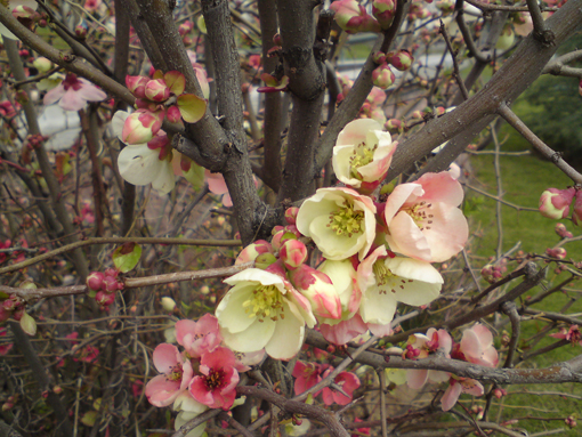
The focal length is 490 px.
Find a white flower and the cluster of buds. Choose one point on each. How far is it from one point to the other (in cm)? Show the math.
White flower: pixel (264, 314), depth ≈ 22.1 cm
Cluster of buds: pixel (294, 266), depth ≈ 19.5 cm
Gap across the image ≈ 2.8 cm
Depth gap = 22.1 − 19.5 = 2.6 cm
Total distance = √(gap across the image² + depth gap²) = √(2.8² + 2.6²) = 3.8 cm
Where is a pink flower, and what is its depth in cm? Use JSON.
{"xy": [427, 218], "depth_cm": 22.6}
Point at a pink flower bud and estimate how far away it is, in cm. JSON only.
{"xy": [317, 291], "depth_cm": 19.2}
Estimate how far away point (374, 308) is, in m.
0.216
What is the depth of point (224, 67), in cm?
24.3
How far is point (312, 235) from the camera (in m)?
0.210
